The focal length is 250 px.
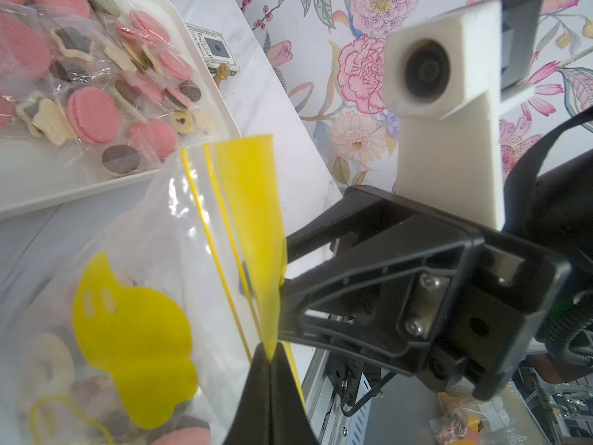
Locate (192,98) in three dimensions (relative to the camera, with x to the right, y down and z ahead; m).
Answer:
(-0.134, -0.150, 0.306)

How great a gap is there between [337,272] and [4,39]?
0.267 metres

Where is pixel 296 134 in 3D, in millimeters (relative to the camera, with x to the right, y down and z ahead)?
(-3, -176, 533)

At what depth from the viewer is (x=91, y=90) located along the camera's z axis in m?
0.192

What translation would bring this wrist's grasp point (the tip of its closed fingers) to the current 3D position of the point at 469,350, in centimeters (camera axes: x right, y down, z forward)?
(8.2, 0.2, 1.8)

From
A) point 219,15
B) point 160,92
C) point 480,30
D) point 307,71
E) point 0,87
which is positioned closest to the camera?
point 480,30

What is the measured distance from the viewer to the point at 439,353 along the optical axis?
114mm

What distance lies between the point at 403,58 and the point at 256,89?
0.424 meters

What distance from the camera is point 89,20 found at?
0.682 feet

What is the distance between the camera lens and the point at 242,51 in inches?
18.54

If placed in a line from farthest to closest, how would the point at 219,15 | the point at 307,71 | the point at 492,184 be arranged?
the point at 307,71 > the point at 219,15 > the point at 492,184

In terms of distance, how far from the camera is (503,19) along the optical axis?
91mm

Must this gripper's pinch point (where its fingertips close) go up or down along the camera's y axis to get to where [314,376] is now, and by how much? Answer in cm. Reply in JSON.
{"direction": "down", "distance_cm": 14.8}

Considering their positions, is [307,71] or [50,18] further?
[307,71]

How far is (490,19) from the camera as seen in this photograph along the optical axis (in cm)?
8.8

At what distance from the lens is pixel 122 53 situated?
0.729 feet

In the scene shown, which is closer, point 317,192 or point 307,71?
point 317,192

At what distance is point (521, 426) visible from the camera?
1.913 ft

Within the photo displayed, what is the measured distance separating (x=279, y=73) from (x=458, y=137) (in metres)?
0.627

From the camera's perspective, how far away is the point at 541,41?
1.468 ft

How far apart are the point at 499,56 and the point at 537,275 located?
0.243ft

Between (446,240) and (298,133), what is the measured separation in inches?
18.95

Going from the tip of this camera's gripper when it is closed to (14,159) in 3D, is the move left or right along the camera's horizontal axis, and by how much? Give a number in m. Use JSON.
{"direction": "left", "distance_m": 0.197}

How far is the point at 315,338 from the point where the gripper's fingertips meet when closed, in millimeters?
25

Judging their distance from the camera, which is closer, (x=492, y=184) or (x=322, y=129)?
(x=492, y=184)

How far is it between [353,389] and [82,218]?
0.400m

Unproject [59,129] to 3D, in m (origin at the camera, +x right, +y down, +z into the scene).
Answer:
(-0.183, -0.067, 0.173)
